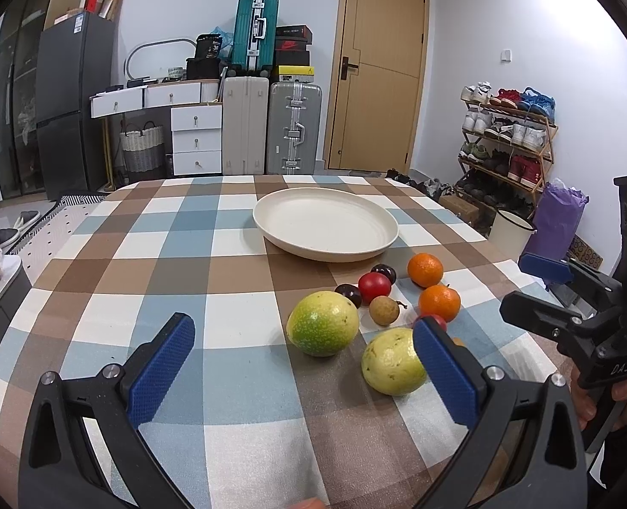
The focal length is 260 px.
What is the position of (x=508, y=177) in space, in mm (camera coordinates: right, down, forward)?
(1363, -505, 1392)

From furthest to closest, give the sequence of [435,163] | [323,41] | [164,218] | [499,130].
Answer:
[435,163], [323,41], [499,130], [164,218]

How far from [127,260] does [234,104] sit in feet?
5.55

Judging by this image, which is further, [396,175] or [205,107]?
[396,175]

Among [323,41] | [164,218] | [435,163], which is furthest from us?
[435,163]

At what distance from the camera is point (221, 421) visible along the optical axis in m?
0.15

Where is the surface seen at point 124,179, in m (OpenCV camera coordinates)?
(-1.600, -0.621, 1.738)

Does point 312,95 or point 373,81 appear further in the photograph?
point 373,81

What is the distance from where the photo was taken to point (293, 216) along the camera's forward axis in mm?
429

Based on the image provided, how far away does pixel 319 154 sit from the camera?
8.045ft

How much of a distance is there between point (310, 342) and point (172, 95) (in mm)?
1973

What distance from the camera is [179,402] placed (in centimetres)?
15.9

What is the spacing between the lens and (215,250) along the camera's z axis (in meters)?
0.33

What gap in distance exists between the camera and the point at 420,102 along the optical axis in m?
2.33

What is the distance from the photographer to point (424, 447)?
0.15 metres

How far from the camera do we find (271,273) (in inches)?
12.39

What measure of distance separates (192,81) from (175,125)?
37.0cm

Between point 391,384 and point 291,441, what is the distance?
8.3 cm

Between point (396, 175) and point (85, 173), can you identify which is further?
point (396, 175)

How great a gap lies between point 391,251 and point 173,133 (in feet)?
6.30

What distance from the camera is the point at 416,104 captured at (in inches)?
91.88

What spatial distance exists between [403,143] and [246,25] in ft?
6.51

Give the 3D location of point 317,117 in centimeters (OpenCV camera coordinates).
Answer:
(3.2, -96.1, 167.2)
